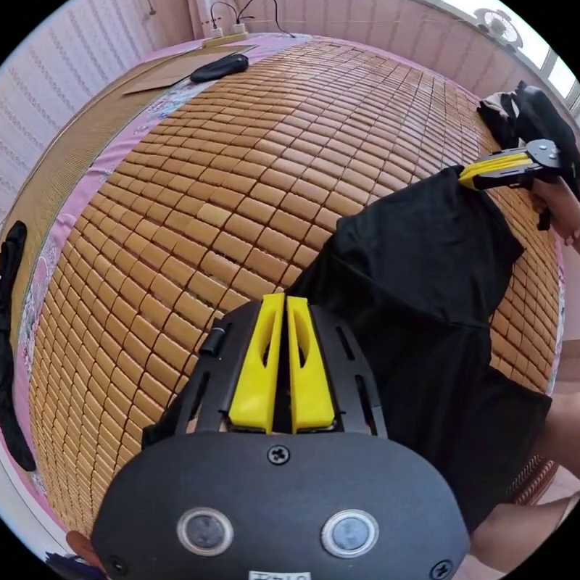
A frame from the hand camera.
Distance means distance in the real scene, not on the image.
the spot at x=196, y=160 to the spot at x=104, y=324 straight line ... 0.27 metres
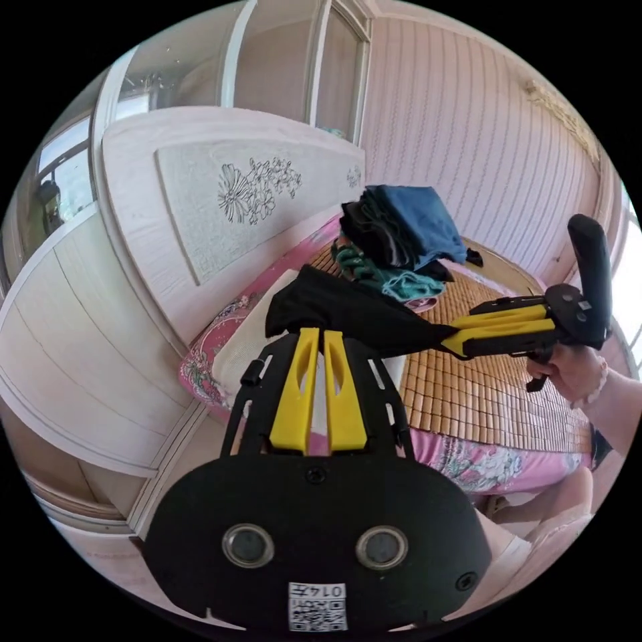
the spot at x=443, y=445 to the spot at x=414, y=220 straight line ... 0.57 metres
